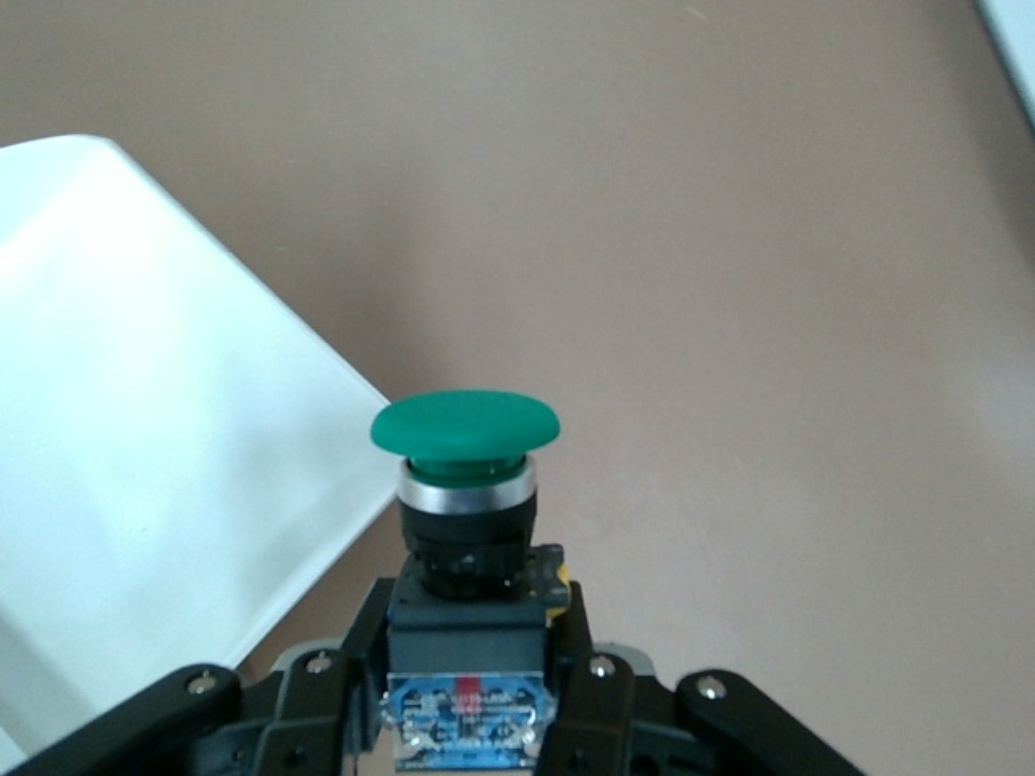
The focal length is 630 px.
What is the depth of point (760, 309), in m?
0.414
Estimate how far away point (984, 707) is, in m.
0.379
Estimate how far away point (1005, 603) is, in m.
0.387
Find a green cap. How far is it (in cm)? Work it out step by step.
Pixel: (461, 437)
Opposite edges: (372, 438), (555, 438)
Size in the image = 555 - 372 = 183 px
Physical size ≈ 3.9 cm
Depth = focal length × physical size / size in the image = 630 × 3.9 / 183 = 13.4 cm
